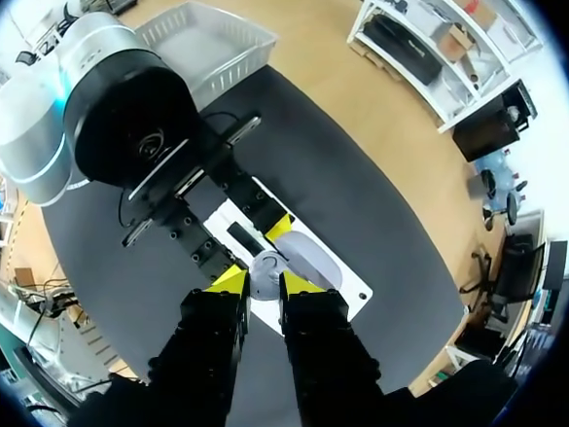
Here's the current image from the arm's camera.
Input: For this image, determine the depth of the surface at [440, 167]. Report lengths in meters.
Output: I'd say 1.295 meters.
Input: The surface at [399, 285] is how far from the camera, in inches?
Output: Somewhere near 13.7 inches.
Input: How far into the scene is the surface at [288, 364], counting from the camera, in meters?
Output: I'd say 0.305 meters.
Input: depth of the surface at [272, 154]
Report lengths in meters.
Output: Looks like 0.337 meters.
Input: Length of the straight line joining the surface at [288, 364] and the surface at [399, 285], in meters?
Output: My estimate is 0.258 meters.
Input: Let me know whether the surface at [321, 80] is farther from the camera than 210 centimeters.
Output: No
